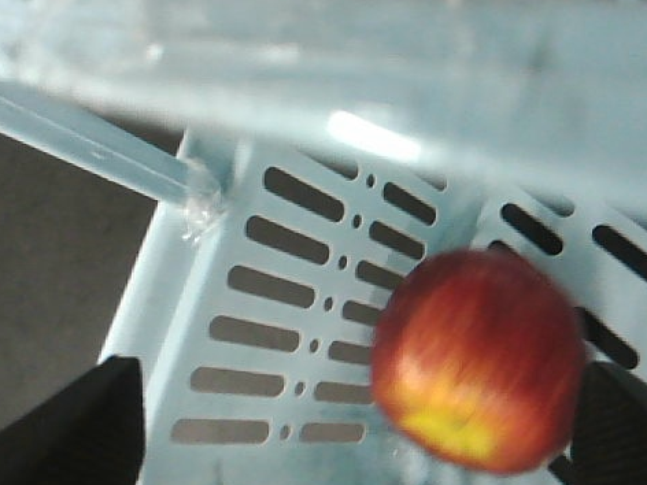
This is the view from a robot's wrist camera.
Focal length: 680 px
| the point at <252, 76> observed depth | 77 mm. |
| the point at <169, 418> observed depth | 201 mm. |
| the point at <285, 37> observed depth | 69 mm. |
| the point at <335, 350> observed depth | 253 mm. |
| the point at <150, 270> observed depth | 191 mm. |
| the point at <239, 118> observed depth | 98 mm. |
